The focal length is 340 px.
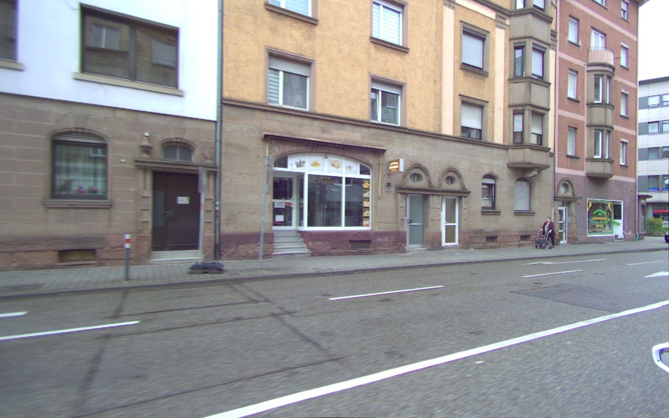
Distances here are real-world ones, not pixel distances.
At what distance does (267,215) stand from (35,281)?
19.6ft

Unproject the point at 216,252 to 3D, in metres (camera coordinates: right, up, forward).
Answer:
(-3.69, -1.20, 10.55)

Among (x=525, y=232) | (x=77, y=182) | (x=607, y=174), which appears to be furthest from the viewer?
(x=607, y=174)

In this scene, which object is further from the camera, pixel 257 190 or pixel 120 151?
pixel 257 190

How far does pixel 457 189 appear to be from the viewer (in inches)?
612

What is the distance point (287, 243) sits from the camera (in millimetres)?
12095

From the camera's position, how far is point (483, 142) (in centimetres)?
1661

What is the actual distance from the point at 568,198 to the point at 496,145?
7.13m

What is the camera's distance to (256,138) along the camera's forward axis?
11.2 m

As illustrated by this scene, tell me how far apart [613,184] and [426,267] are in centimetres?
2067

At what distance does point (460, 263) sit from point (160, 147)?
1013 centimetres

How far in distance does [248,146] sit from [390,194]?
232 inches

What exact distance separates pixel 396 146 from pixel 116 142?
966cm

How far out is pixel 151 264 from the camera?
926 cm

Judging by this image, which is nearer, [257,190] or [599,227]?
[257,190]

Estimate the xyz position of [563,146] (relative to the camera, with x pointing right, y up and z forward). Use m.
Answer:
(13.26, 3.68, 20.08)

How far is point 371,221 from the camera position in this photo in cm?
1356

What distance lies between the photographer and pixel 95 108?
9090 millimetres

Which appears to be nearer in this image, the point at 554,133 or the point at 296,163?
the point at 296,163

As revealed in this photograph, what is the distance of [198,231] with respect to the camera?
10717 millimetres

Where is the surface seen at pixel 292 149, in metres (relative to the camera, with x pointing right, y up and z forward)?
(-1.55, 2.05, 11.89)

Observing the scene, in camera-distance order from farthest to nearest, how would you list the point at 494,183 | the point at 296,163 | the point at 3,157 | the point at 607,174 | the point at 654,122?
1. the point at 654,122
2. the point at 607,174
3. the point at 494,183
4. the point at 296,163
5. the point at 3,157

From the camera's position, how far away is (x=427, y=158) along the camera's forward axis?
14935mm
